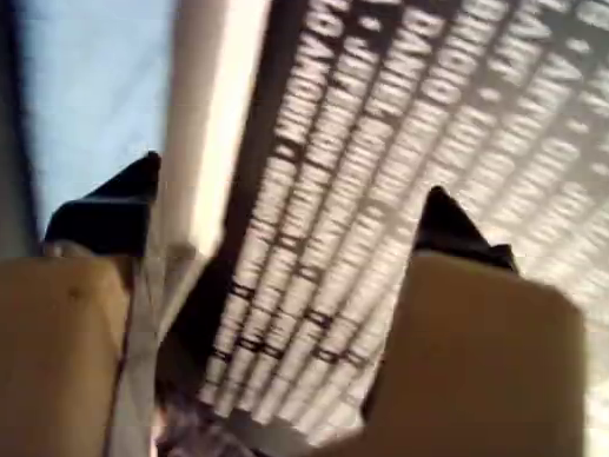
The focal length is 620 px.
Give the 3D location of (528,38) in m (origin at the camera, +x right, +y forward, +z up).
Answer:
(0.198, 0.567, 0.169)

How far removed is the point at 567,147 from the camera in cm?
63.3

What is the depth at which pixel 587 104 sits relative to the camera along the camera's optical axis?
0.59 m

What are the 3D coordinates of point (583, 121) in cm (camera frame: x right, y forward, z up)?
(26.3, 60.7, 10.1)

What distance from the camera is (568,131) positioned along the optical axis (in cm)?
61.9

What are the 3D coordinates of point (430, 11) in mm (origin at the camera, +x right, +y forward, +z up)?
(115, 577, 199)

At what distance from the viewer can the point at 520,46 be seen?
1.886ft

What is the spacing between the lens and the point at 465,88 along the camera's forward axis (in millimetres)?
623

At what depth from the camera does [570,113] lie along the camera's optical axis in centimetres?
60.5

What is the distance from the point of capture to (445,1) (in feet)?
1.86

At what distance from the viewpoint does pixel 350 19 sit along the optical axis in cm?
60.8

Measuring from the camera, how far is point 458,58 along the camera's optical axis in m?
0.60

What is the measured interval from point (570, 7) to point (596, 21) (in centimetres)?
2.5
